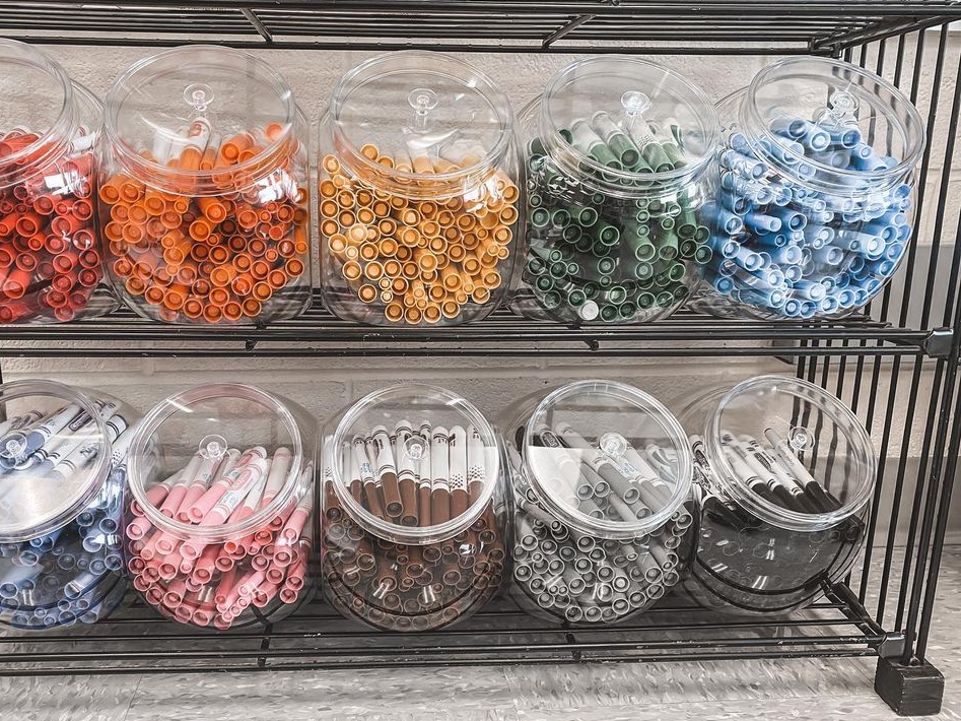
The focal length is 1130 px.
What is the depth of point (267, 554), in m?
0.821
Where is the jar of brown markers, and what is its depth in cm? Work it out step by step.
Pixel: (411, 510)
Endpoints: (411, 629), (413, 385)
Apparent size = √((413 − 411)² + (629 − 385)²) = 244 px
Physical size ≈ 18.1 cm
Distance = focal length × physical size ÷ apparent size = 1130 × 18.1 ÷ 244 = 83.8 cm
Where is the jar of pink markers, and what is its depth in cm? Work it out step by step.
Pixel: (222, 507)
Endpoints: (218, 628), (224, 384)
Apparent size = √((224 − 218)² + (628 − 384)²) = 244 px
Physical size ≈ 18.0 cm
Distance = focal length × physical size ÷ apparent size = 1130 × 18.0 ÷ 244 = 83.4 cm
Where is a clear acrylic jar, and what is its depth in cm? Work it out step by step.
Pixel: (205, 189)
Endpoints: (190, 46), (220, 323)
Apparent size = √((220 − 190)² + (323 − 46)²) = 279 px
Physical size ≈ 18.9 cm
Distance = focal length × physical size ÷ apparent size = 1130 × 18.9 ÷ 279 = 76.5 cm
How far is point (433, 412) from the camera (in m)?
0.897
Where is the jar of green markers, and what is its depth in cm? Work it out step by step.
Pixel: (616, 191)
Endpoints: (599, 323), (631, 57)
Apparent size = √((631 − 599)² + (323 − 57)²) = 268 px
Physical size ≈ 18.7 cm
Distance = focal length × physical size ÷ apparent size = 1130 × 18.7 ÷ 268 = 78.8 cm
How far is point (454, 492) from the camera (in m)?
0.836
